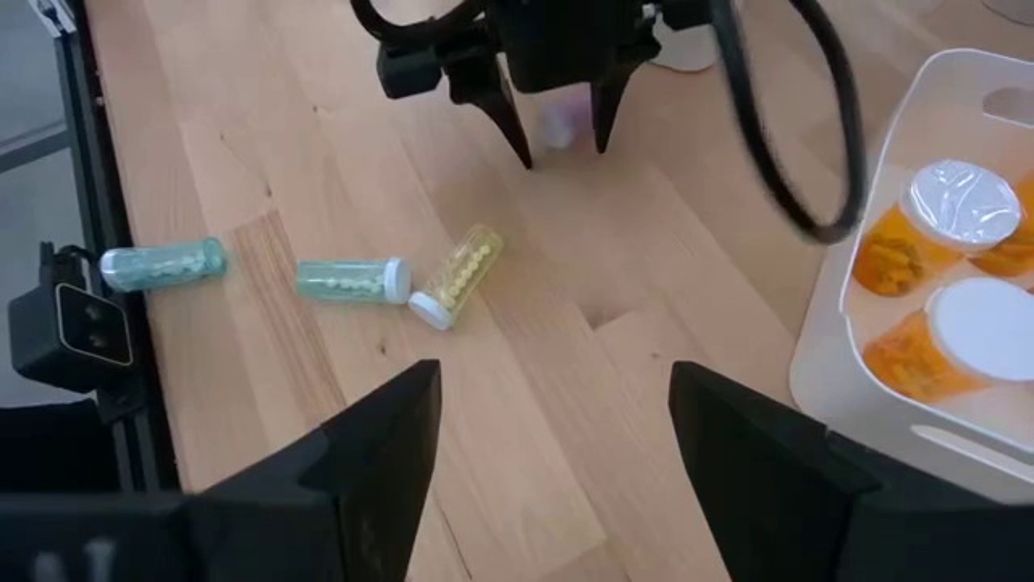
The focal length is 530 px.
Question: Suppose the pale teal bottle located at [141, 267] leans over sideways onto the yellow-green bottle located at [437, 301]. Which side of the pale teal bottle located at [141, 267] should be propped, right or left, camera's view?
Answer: Right.

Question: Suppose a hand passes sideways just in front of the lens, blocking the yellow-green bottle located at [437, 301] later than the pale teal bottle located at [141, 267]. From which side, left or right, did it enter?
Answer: Left.

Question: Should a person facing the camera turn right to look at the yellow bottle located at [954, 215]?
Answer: No.

